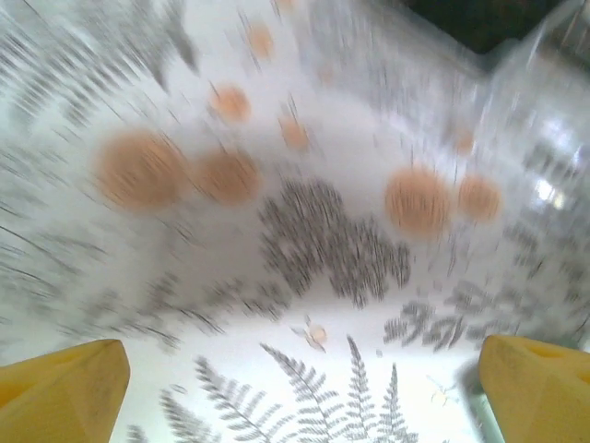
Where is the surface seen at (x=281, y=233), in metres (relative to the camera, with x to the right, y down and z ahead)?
(-0.008, 0.006, 0.182)

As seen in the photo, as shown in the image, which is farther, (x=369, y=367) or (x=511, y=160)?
(x=511, y=160)

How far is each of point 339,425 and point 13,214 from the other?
6.98 inches

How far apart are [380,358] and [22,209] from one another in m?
0.182

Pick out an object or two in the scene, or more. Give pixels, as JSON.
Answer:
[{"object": "clear rack", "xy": [539, 101]}]

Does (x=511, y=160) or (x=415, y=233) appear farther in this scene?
(x=511, y=160)

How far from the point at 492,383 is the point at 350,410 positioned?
102 millimetres

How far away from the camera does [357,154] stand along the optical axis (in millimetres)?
200

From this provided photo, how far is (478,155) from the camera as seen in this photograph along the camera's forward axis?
22.0cm

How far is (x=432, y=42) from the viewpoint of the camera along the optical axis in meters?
0.227

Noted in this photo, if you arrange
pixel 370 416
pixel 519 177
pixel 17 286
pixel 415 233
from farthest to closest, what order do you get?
pixel 519 177 > pixel 415 233 > pixel 370 416 > pixel 17 286

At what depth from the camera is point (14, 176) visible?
159 millimetres

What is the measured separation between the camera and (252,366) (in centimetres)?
16.7

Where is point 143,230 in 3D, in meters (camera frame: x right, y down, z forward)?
(-0.072, 0.004, 0.167)

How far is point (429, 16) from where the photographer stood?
0.219m

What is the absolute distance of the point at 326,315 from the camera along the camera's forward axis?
0.180 metres

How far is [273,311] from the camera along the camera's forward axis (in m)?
0.174

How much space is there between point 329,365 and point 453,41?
0.208 m
